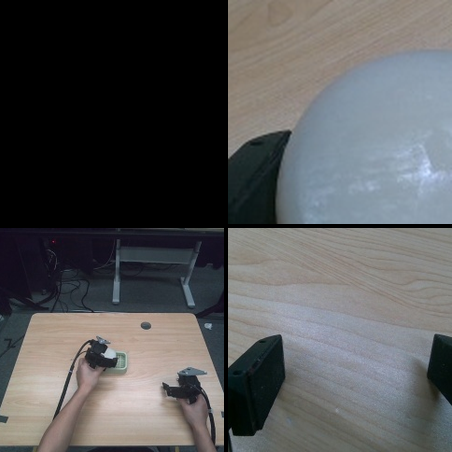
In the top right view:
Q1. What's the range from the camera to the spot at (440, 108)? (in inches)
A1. 3.0 in.

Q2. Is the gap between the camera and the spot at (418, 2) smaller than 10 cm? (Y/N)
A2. N.

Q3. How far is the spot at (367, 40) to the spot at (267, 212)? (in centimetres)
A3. 11.5 cm.

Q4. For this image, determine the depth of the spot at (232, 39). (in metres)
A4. 0.184 m.

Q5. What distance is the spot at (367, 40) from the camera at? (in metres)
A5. 0.179 m.

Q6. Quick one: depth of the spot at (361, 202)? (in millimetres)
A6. 71 mm.

